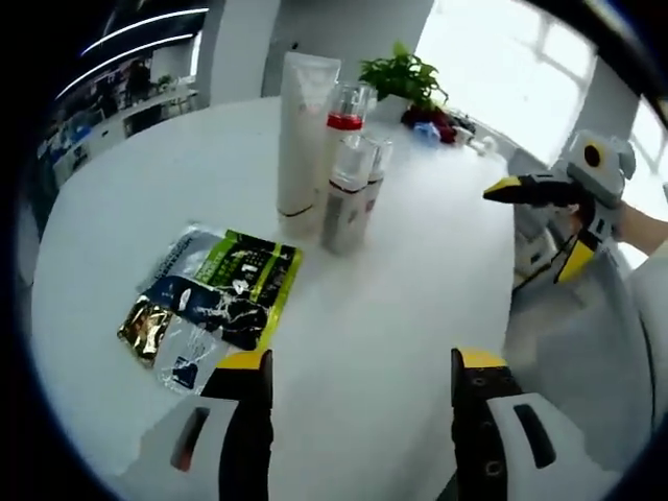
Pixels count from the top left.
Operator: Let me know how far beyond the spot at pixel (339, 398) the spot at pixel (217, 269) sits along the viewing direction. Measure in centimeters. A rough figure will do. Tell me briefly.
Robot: By about 4 cm.
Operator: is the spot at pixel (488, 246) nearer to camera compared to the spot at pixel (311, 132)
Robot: No.
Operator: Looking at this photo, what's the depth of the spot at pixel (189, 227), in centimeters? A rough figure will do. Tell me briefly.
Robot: 21 cm or so.
